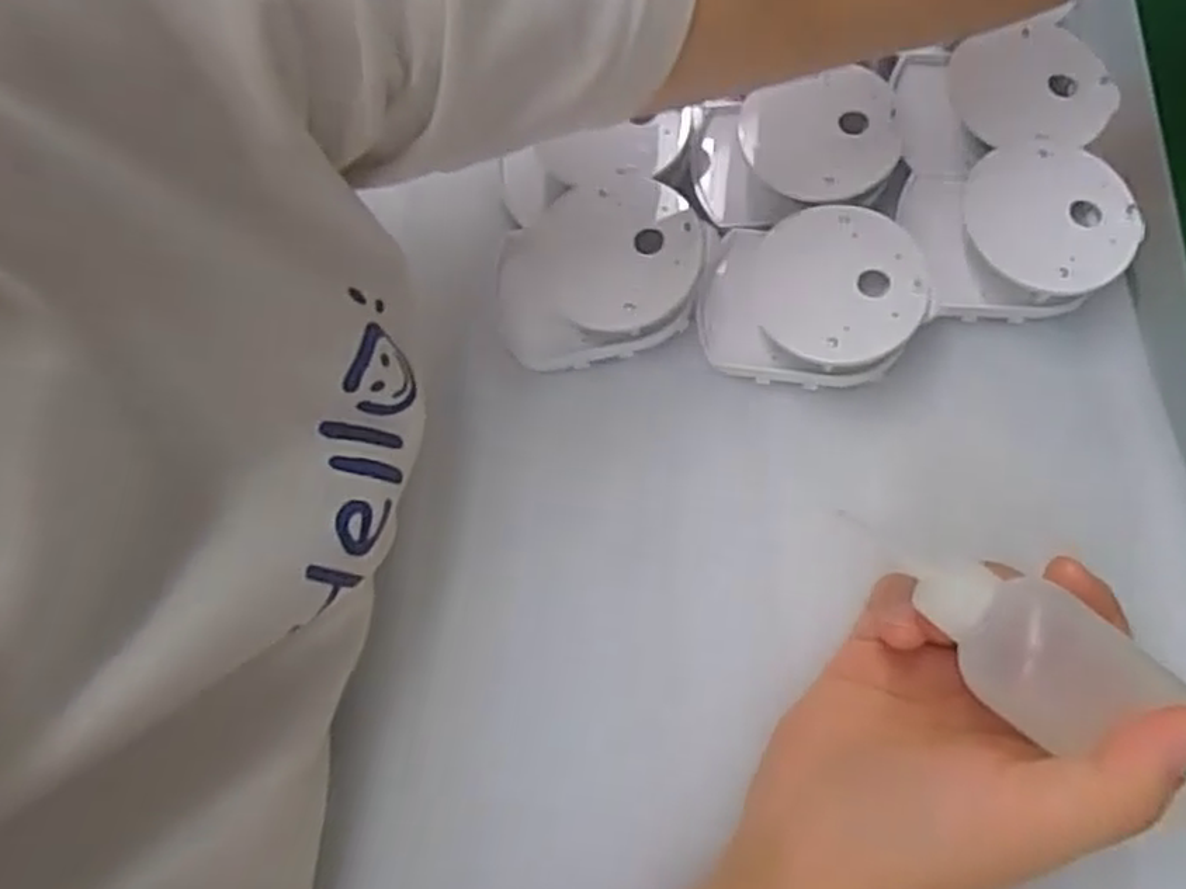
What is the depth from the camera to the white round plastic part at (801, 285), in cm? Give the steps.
Opposite edges: (700, 299), (931, 299)
Actual size parallel to the image plane ≈ 8.8 cm
Size in pixels = 931 - 700 = 231 px
Focal length ≈ 960 px
Distance from the camera = focal length · actual size / size in pixels = 960 · 8.8 / 231 = 36.6 cm
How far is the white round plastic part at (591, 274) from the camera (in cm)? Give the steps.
Opposite edges: (500, 271), (703, 271)
Actual size parallel to the image plane ≈ 7.9 cm
Size in pixels = 703 - 500 = 203 px
Distance from the camera = focal length · actual size / size in pixels = 960 · 7.9 / 203 = 37.4 cm
